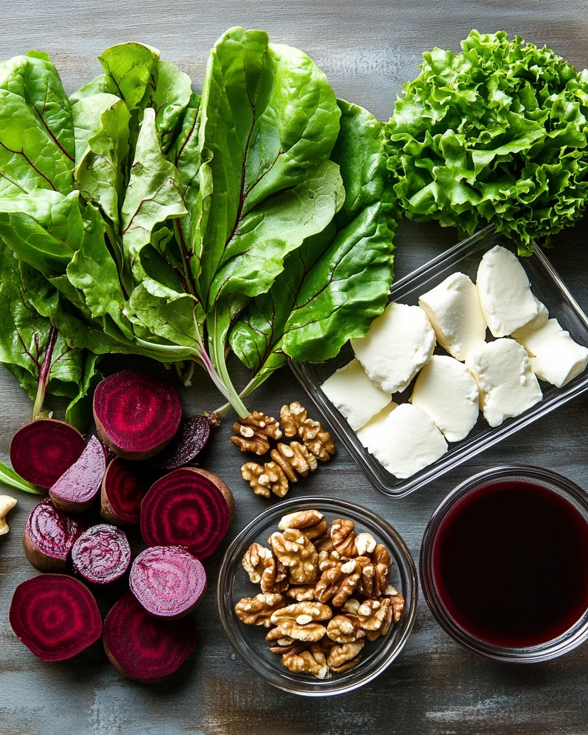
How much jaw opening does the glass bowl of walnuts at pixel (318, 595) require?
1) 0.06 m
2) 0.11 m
2
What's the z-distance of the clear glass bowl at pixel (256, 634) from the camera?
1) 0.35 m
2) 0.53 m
2
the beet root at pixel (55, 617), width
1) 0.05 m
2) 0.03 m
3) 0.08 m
1
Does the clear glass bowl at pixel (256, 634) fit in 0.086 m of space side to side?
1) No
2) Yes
1
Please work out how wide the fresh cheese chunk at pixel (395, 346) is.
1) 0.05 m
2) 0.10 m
1
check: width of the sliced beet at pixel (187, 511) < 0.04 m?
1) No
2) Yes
1
